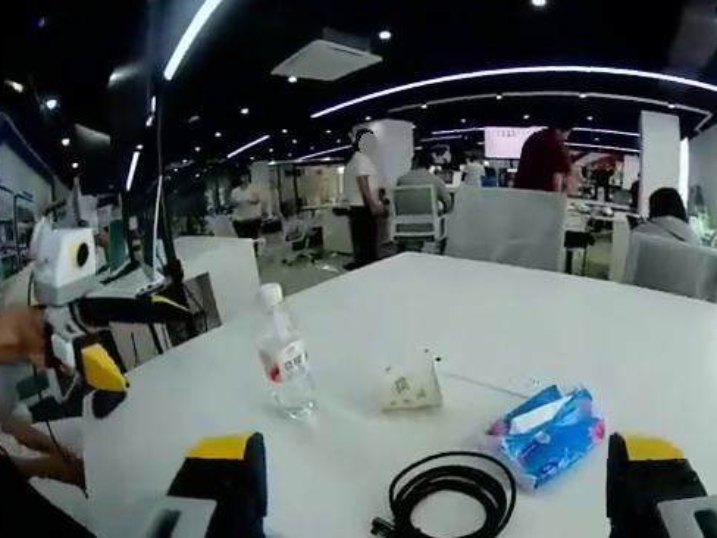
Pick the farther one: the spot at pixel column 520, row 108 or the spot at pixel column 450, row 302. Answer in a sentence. Of the pair the spot at pixel column 520, row 108 and the spot at pixel column 450, row 302, the one farther out is the spot at pixel column 520, row 108.
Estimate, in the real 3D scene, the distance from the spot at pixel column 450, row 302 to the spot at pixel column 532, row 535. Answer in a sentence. The straight-line distance between the spot at pixel column 450, row 302 and the spot at pixel column 532, row 535 is 22.6 in.
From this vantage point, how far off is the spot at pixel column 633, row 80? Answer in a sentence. The distance between the lens and the spot at pixel column 633, row 80 is 108.3 in.
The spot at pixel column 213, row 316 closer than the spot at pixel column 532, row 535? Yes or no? no
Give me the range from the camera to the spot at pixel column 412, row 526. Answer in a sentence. The image puts the spot at pixel column 412, row 526 at a depth of 7.7 in.
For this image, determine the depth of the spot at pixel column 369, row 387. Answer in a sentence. The range from the camera to the spot at pixel column 369, row 387 is 17.3 in.
